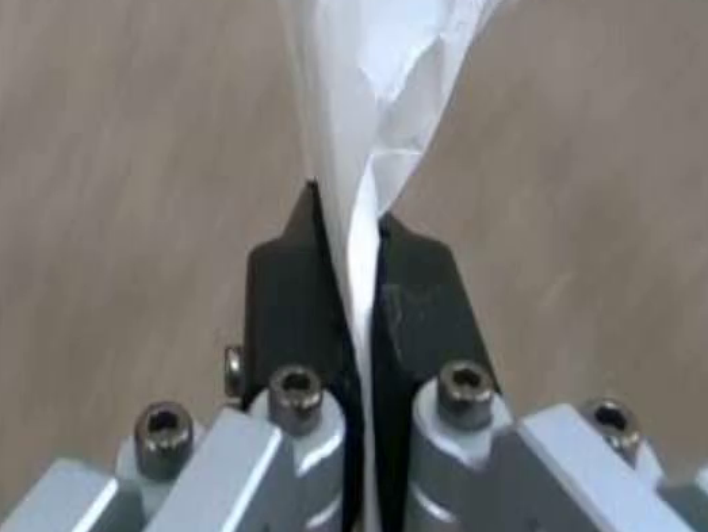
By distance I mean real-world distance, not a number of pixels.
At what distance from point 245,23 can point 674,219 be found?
37.0cm

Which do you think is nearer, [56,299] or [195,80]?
[56,299]

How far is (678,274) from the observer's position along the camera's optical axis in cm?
50.9

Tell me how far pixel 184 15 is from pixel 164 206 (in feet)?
0.601

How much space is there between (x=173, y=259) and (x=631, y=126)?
403mm

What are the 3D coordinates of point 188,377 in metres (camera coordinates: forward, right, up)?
(0.385, -0.099, -0.049)

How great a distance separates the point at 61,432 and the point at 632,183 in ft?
1.474

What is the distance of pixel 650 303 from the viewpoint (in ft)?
1.603

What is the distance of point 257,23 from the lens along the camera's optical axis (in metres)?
0.581

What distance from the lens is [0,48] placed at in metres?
0.502

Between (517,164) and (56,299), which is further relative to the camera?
(517,164)

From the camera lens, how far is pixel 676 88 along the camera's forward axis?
639mm

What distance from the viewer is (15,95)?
18.82 inches

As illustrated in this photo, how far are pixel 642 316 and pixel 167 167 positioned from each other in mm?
342

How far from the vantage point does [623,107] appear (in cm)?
60.9

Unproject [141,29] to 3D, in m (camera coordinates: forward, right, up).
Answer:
(0.548, -0.184, 0.153)

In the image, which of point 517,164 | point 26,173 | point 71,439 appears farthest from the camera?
point 517,164

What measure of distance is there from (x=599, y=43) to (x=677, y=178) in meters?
0.142

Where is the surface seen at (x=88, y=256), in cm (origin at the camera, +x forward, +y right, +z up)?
(41.5, -17.3, 0.5)

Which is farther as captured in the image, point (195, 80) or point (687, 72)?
point (687, 72)

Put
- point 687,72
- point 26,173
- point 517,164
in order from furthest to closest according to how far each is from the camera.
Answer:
point 687,72 → point 517,164 → point 26,173

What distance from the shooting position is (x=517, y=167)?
21.29 inches

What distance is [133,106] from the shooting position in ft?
1.631
